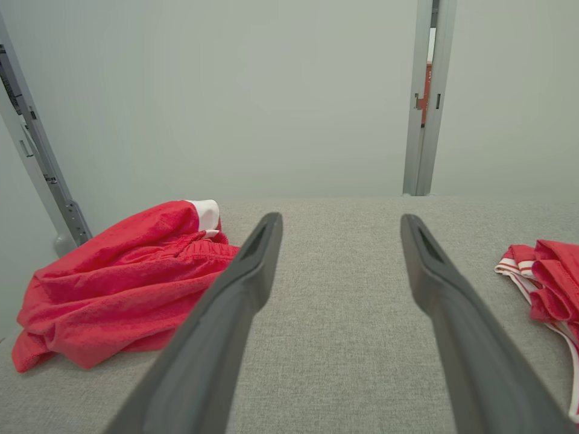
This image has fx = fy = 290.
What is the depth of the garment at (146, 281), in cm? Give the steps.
Actual size ≈ 19.7 cm
Edge pixels: (13, 348), (227, 241)
Size in pixels = √((227 − 13)² + (348 − 241)²) = 239 px
Depth = focal length × actual size / size in pixels = 290 × 19.7 / 239 = 23.9 cm
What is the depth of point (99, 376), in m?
0.224
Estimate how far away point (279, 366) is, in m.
0.226
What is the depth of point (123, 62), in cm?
67.5
